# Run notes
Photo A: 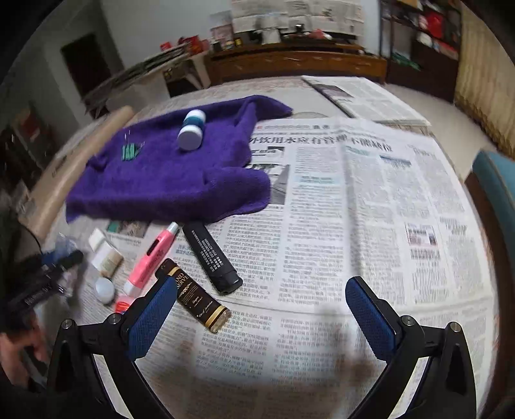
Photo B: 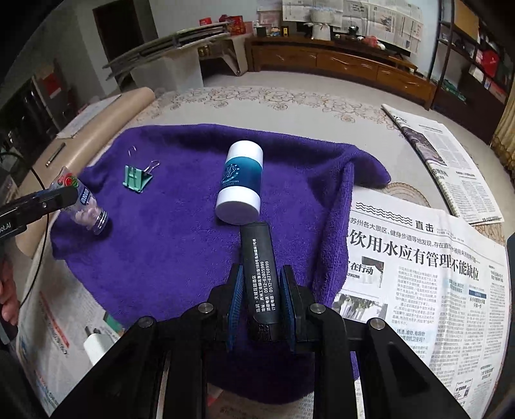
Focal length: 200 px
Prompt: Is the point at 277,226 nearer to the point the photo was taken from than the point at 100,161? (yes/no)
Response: Yes

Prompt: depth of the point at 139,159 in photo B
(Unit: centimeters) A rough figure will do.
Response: 24 centimeters

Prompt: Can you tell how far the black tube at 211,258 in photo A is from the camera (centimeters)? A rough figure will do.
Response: 16 centimeters

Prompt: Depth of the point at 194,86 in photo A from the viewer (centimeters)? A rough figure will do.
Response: 171 centimeters

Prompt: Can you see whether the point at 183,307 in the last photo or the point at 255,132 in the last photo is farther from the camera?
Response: The point at 255,132 in the last photo

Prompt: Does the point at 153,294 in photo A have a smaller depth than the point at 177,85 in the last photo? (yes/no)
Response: Yes

